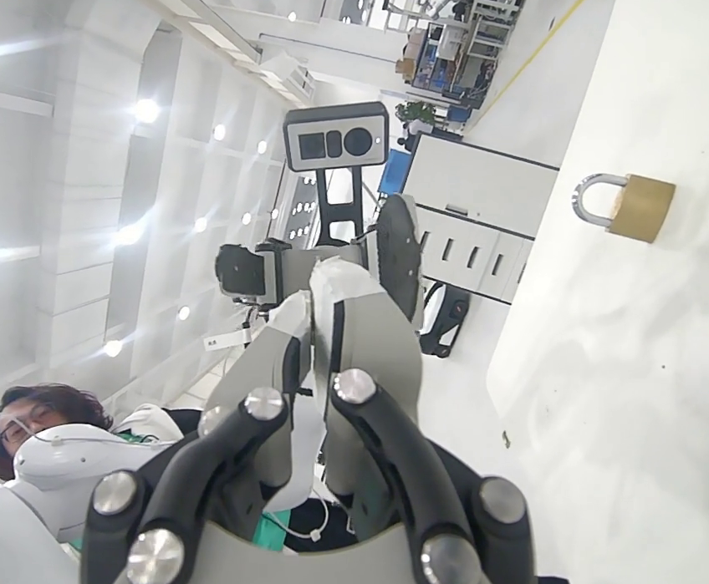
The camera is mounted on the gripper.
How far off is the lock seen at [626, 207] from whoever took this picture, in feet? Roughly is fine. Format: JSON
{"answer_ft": 1}
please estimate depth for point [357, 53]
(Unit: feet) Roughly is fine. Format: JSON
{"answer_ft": 16}
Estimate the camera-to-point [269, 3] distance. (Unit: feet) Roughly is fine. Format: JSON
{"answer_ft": 16}
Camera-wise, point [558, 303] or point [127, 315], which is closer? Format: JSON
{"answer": "point [558, 303]"}
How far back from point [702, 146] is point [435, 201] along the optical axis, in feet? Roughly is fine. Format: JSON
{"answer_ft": 7}
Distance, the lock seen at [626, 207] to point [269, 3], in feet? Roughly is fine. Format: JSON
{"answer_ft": 20}
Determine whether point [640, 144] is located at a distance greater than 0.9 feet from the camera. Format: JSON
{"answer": true}
